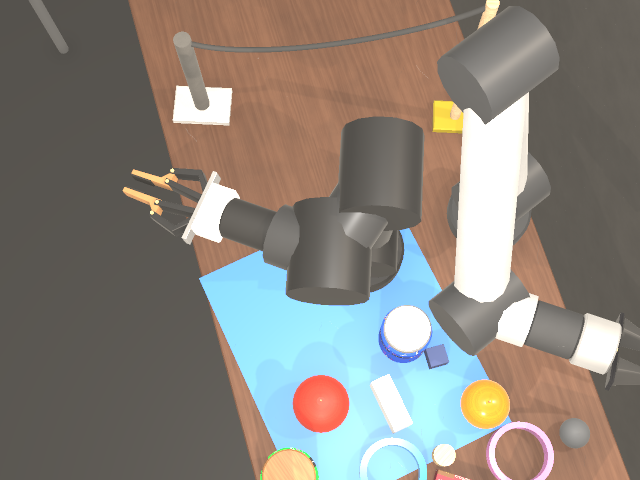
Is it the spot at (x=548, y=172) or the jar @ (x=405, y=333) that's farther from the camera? the spot at (x=548, y=172)
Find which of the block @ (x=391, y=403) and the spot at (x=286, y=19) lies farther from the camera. the spot at (x=286, y=19)
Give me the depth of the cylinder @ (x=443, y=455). 4.2 feet
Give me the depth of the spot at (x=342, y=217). 3.4 feet
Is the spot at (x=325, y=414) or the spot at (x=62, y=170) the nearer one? the spot at (x=325, y=414)
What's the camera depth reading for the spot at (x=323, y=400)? 4.1 feet
